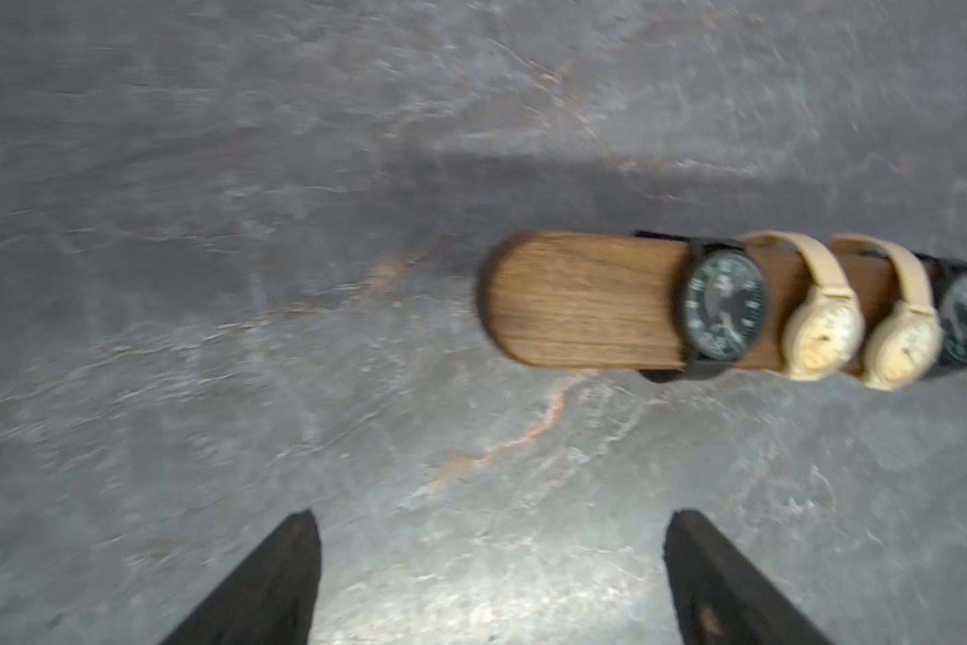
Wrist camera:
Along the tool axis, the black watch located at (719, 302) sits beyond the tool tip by 9.2 centimeters.
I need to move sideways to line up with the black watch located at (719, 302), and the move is 9.1 centimeters right.
